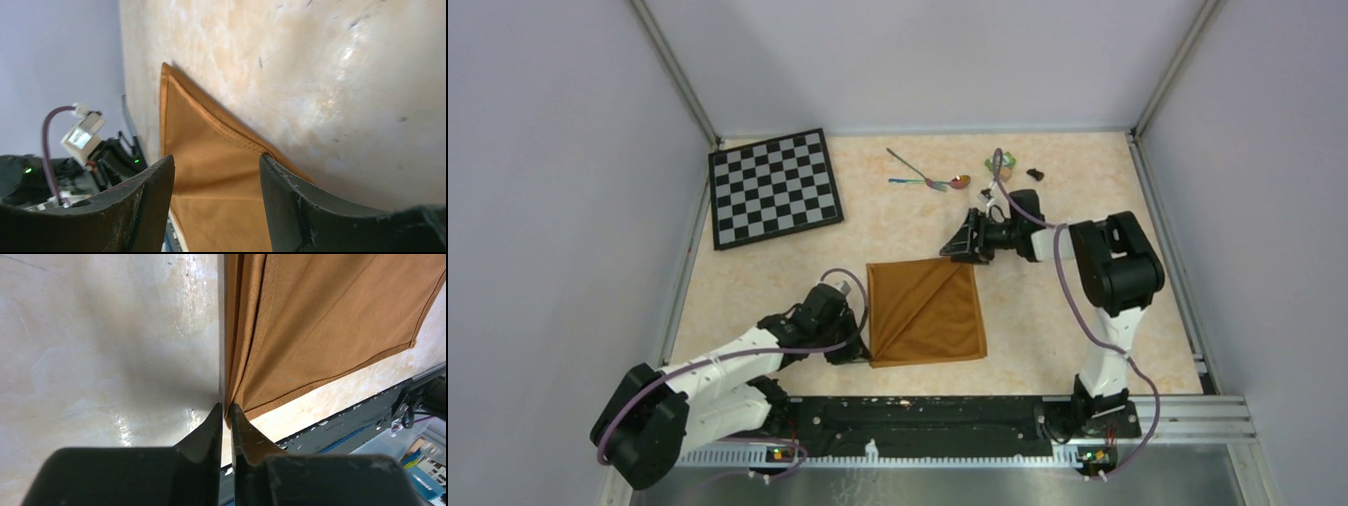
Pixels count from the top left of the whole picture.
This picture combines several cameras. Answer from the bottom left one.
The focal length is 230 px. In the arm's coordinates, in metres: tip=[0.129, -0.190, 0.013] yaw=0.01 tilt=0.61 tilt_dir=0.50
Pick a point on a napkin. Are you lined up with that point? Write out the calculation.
Napkin: at (326, 322)
Spot straight below the gripper: (223, 405)
Gap right in the picture ~ 0.081 m
Gap up in the picture ~ 0.044 m
Picture right, in the arm's axes = (cos(yaw), sin(yaw)) = (cos(0.01), sin(0.01)) = (1.000, 0.010)
Picture up, in the arm's axes = (-sin(yaw), cos(yaw)) = (-0.010, 1.000)
Move = gap right * picture right + gap up * picture up = 0.081 * (1.000, 0.010) + 0.044 * (-0.010, 1.000) = (0.081, 0.045) m
New position = tip + move = (0.129, -0.190) + (0.081, 0.045) = (0.210, -0.145) m
Length of the move = sqrt(0.081**2 + 0.045**2) = 0.093 m
Lined up (within 0.02 m)? 0.093 >= 0.02, so no
